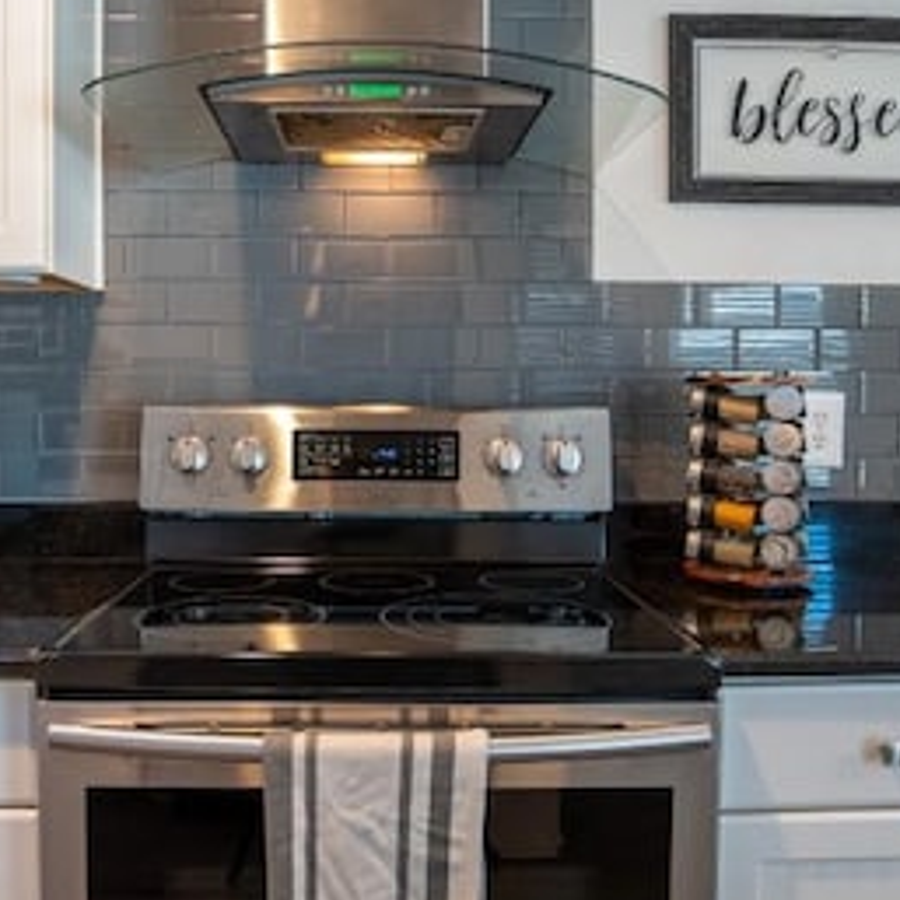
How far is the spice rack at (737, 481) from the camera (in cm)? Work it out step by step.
Endpoints: (749, 373), (745, 590)
True span ~ 32.8 cm
Span in the image = sqrt((749 - 745)**2 + (590 - 373)**2) = 217 px
Focal length ~ 1100 px
Depth = focal length * true span / span in the image = 1100 * 32.8 / 217 = 166.3 cm
